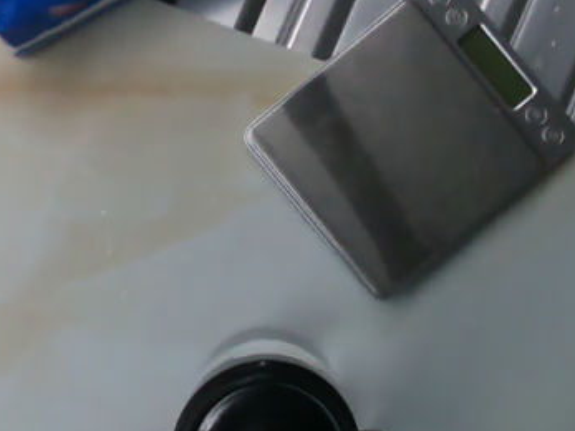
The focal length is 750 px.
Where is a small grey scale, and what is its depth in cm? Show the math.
Position in the image: (403, 146)
Endpoints: (312, 223), (515, 54)
Apparent span = √((515 − 312)² + (223 − 54)²) = 264 px
Physical span ≈ 12.4 cm
Depth = focal length × physical span / apparent span = 750 × 12.4 / 264 = 35.2 cm
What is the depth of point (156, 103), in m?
0.359
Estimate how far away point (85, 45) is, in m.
0.359
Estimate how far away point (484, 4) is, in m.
0.367
